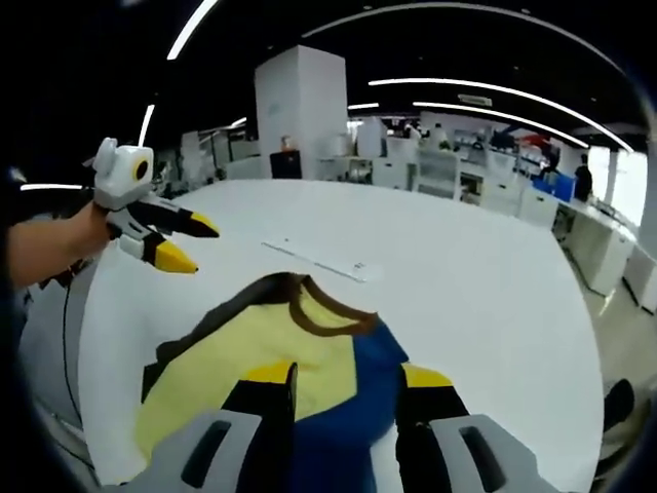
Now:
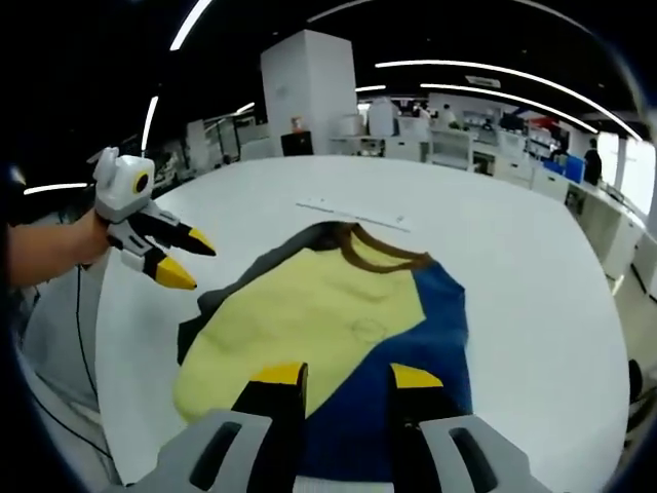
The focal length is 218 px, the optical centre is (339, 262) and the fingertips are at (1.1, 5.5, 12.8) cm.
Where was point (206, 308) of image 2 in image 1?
[160, 362]
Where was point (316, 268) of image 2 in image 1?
[259, 328]
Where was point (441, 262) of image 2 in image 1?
[391, 323]
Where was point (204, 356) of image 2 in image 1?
[157, 411]
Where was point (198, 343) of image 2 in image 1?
[152, 397]
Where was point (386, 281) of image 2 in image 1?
[326, 347]
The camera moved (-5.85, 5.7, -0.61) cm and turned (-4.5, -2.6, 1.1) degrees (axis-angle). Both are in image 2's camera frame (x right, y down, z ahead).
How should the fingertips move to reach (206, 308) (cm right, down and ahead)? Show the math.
Match in image 1: (160, 362)
Lens distortion: too large to triangulate
Depth by eye ≈ 19.1 cm
Right of the camera ≈ -13.6 cm
Down from the camera ≈ 4.7 cm
Offset = (right, down, depth) − fingertips = (-13.6, 4.7, 19.1) − (1.1, 5.5, 12.8) = (-14.7, -0.8, 6.3) cm
Would closing now pinch that exact spot? no
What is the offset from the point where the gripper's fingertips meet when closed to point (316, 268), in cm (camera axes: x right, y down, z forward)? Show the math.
Match in image 1: (259, 328)
Lens distortion: too large to triangulate
Depth by eye ≈ 26.9 cm
Right of the camera = (x − centre x) × depth / focal length = (316 − 339) × 26.9 / 218 = -2.8 cm
Down from the camera = (y − centre y) × depth / focal length = (268 − 262) × 26.9 / 218 = 0.7 cm
Offset = (right, down, depth) − fingertips = (-2.8, 0.7, 26.9) − (1.1, 5.5, 12.8) = (-3.9, -4.8, 14.1) cm
Would closing now pinch that exact spot? no
